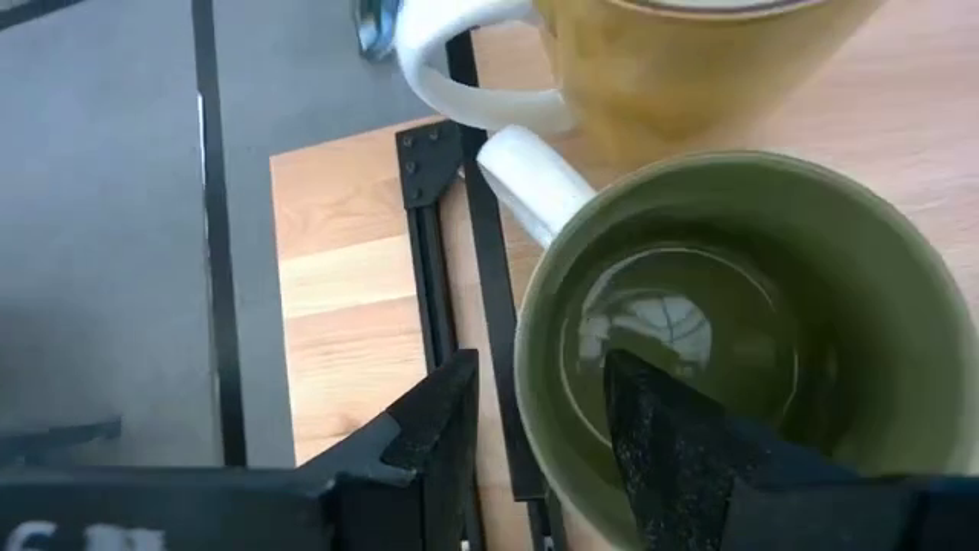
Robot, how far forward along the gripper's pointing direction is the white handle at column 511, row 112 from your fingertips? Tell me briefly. Approximately 6.9 cm.
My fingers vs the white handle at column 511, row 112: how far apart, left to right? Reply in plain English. Roughly 0.5 cm to the left for the white handle at column 511, row 112.
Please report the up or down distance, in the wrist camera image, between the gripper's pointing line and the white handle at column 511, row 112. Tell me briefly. It's 5.2 cm up.
